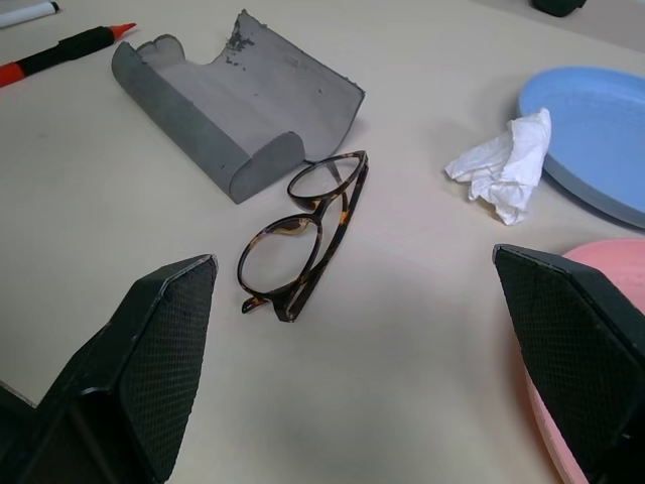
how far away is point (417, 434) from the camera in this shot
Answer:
176 millimeters
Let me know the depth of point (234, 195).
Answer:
240 millimeters
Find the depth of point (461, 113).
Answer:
344 millimeters
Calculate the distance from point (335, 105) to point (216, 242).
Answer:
132 millimeters
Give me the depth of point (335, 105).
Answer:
284 millimeters
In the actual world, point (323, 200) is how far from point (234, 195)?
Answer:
53 millimeters
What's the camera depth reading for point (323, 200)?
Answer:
237 millimeters
